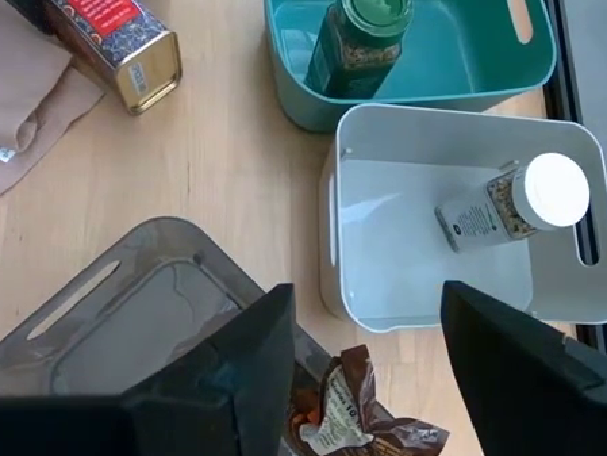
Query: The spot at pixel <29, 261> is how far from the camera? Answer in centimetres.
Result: 29.3 cm
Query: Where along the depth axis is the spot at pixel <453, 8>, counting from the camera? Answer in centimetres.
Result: 39.3 cm
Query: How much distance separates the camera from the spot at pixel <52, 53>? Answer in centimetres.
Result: 30.2 cm
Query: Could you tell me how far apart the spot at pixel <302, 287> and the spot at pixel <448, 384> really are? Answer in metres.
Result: 0.134 m
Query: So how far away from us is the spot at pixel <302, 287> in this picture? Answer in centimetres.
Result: 32.2 cm
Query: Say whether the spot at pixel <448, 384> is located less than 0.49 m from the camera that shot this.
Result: yes
